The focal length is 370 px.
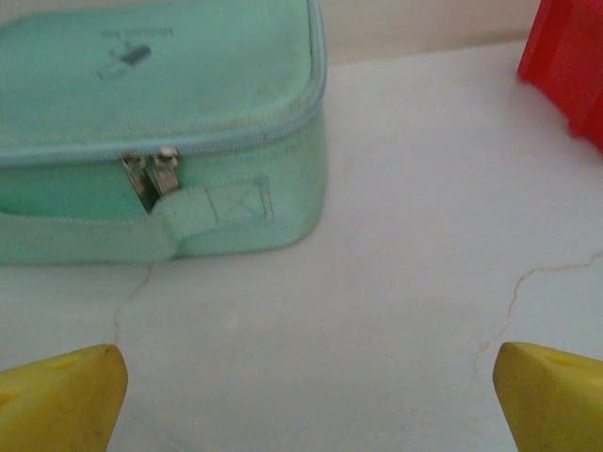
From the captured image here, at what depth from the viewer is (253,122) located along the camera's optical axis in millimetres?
168

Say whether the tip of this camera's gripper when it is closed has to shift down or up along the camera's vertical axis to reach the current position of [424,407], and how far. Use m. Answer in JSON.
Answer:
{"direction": "down", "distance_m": 0.044}

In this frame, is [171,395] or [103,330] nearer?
[171,395]

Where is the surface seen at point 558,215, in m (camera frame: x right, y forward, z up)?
(0.158, 0.226, 0.006)

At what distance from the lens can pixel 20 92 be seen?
212 millimetres

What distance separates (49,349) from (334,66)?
354 millimetres

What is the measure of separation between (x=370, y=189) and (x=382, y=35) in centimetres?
23.9

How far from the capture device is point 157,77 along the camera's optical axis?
20.9 centimetres

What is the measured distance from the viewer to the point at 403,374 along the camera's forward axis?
16.9cm

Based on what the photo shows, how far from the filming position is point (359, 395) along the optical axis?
16.4 cm

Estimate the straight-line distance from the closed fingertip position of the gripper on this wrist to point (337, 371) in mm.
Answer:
88

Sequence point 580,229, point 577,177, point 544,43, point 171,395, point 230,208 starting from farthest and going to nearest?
1. point 544,43
2. point 577,177
3. point 580,229
4. point 230,208
5. point 171,395

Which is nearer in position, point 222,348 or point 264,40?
point 222,348

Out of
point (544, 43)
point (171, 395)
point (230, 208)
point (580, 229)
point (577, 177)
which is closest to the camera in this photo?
point (171, 395)

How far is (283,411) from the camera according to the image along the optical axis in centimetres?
16.3

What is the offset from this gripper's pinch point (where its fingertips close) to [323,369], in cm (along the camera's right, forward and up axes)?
(0.9, 8.1, -3.3)

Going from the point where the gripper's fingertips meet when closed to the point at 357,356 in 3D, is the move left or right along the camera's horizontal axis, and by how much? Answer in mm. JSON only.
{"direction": "right", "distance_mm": 25}

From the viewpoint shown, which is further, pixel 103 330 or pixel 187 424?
pixel 103 330

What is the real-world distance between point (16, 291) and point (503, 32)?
0.509 metres

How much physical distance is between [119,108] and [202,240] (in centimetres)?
8.1

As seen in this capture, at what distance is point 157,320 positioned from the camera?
0.658 ft

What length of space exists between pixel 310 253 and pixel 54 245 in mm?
144

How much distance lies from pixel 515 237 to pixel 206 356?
186 millimetres

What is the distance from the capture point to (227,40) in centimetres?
23.5

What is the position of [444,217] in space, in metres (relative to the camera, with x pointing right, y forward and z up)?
(0.090, 0.233, 0.005)

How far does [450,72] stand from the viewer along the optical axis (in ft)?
1.195

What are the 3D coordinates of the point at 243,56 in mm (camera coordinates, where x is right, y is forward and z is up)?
(-34, 216, 99)
